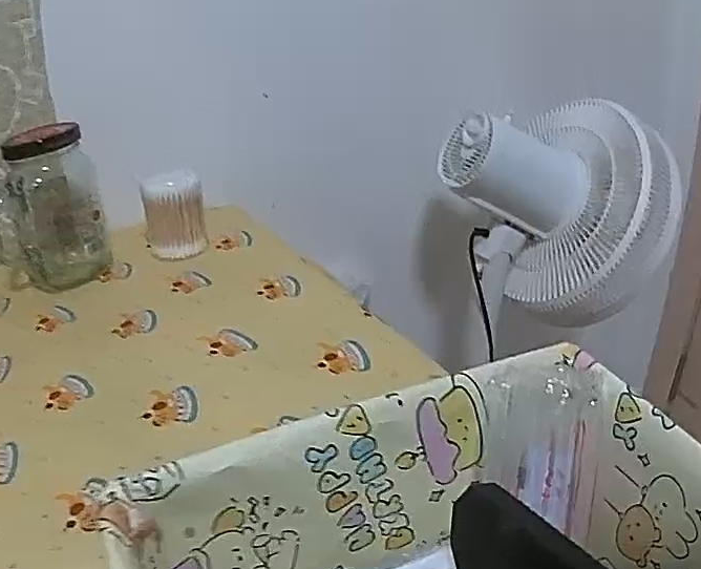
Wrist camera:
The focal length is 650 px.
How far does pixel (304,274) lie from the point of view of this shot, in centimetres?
Maybe 54.4 cm.
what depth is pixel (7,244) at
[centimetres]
Close to 60.6 cm.
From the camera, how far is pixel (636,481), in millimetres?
About 221 mm.
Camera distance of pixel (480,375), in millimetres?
Looks like 240 mm.
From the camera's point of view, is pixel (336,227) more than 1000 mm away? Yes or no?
no
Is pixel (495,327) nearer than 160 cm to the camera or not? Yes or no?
yes
